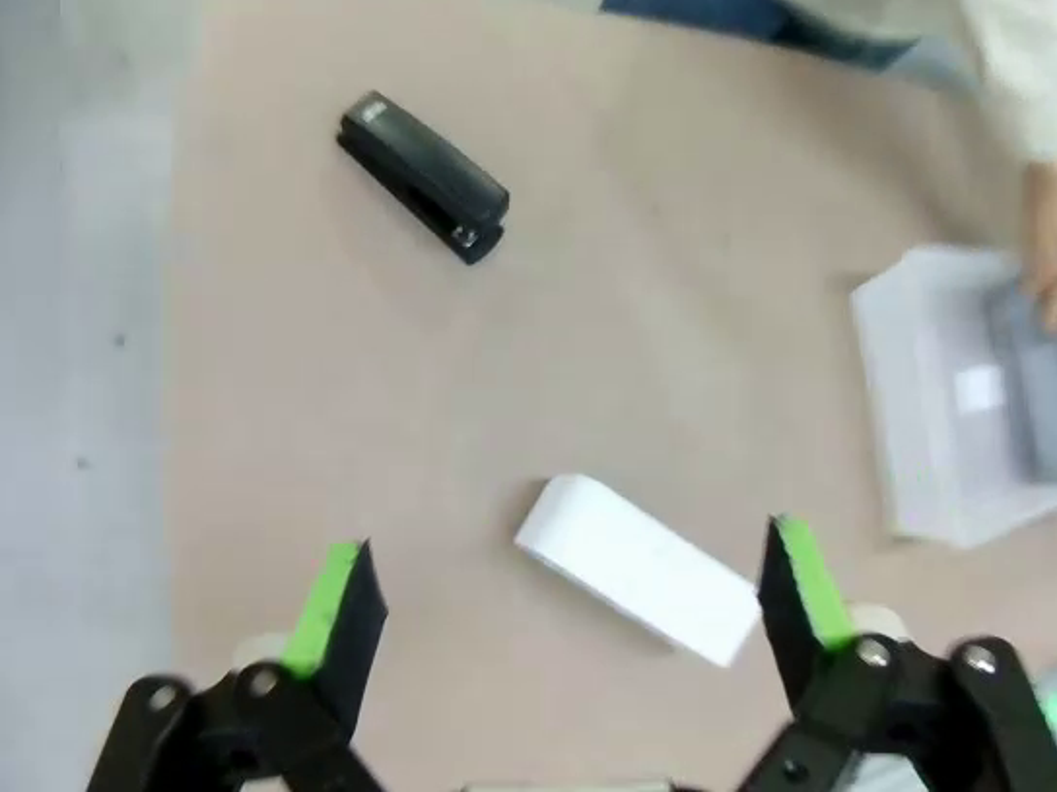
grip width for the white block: 5 centimetres
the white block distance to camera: 35 centimetres
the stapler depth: 39 centimetres
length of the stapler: 12 centimetres
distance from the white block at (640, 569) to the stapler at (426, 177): 24 centimetres
